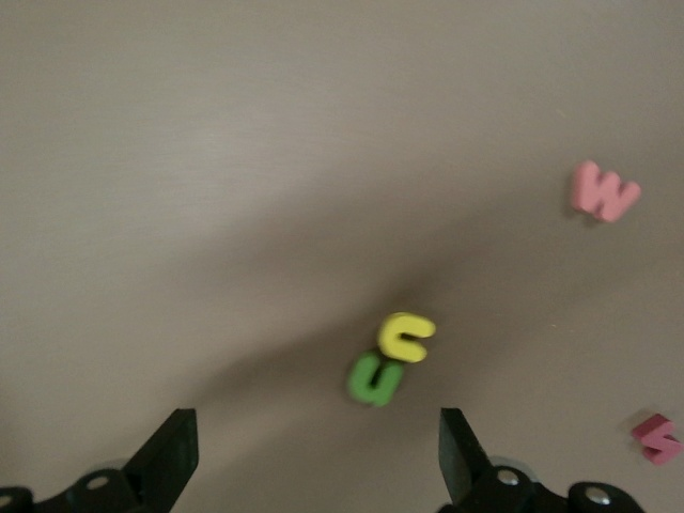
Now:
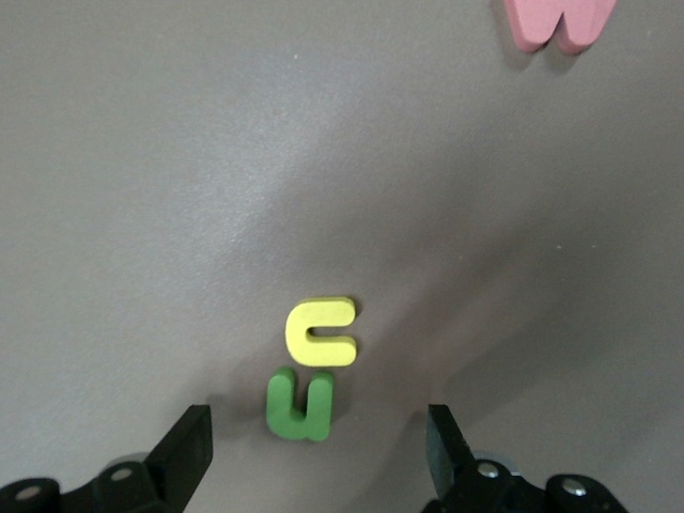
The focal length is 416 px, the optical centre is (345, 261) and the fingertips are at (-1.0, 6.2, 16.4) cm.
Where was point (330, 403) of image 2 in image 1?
[397, 383]
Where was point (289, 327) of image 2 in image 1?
[385, 328]
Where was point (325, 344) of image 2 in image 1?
[405, 345]
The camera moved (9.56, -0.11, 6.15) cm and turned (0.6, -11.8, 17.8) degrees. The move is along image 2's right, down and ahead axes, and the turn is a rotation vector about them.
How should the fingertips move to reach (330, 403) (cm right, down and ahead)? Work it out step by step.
Same point in image 1: (397, 383)
Lens distortion: small
With the camera's turn undone = (397, 383) rotated by (-0.6, 11.8, -17.8) degrees = (525, 358)
Disparity in x = 525 - 330 = 195 px
Pixels from centre = 525 - 345 = 180 px
Depth = (focal length · move right - pixels from centre · move ahead) / disparity = (416 · 9.56 - 180 · 6.15) / 195 = (3976.96 - 1107) / 195 = 2869.96 / 195 = 14.7 cm
Right of the camera = (x - centre x) · depth / focal length = (330 - 345) · 14.7 / 416 = -0.5 cm
Down from the camera = (y - centre y) · depth / focal length = (403 - 261) · 14.7 / 416 = 5.0 cm
From the fingertips = (right, down, depth) - fingertips = (-0.5, 5.0, 14.7) - (-1.0, 6.2, 16.4) = (0.5, -1.2, -1.7) cm
Between the fingers? maybe
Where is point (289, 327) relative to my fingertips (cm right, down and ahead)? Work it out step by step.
Same point in image 1: (385, 328)
Lens distortion: small
With the camera's turn undone = (385, 328) rotated by (-0.6, 11.8, -17.8) degrees = (494, 306)
Disparity in x = 494 - 289 = 205 px
Pixels from centre = 494 - 345 = 149 px
Depth = (focal length · move right - pixels from centre · move ahead) / disparity = (416 · 9.56 - 149 · 6.15) / 205 = (3976.96 - 916.35) / 205 = 3060.61 / 205 = 14.9 cm
Right of the camera = (x - centre x) · depth / focal length = (289 - 345) · 14.9 / 416 = -2.0 cm
Down from the camera = (y - centre y) · depth / focal length = (327 - 261) · 14.9 / 416 = 2.4 cm
From the fingertips = (right, down, depth) - fingertips = (-2.0, 2.4, 14.9) - (-1.0, 6.2, 16.4) = (-1.0, -3.8, -1.5) cm
Between the fingers? no
